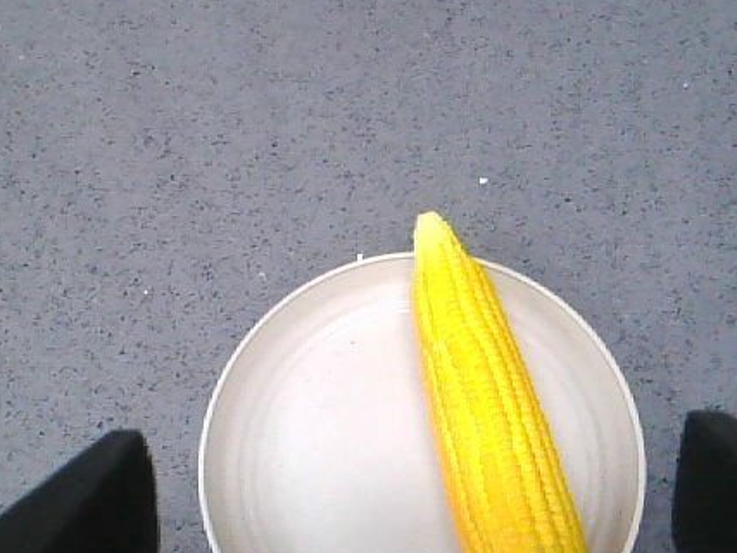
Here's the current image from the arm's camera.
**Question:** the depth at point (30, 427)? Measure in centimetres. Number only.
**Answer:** 43.1

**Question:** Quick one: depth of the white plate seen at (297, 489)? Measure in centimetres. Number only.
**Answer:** 39.3

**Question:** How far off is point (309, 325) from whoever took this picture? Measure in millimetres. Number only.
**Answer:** 425

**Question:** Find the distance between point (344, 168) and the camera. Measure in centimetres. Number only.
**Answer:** 49.5

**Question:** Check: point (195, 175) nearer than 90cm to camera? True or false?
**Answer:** true

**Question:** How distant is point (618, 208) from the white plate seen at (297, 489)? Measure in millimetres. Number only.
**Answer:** 230

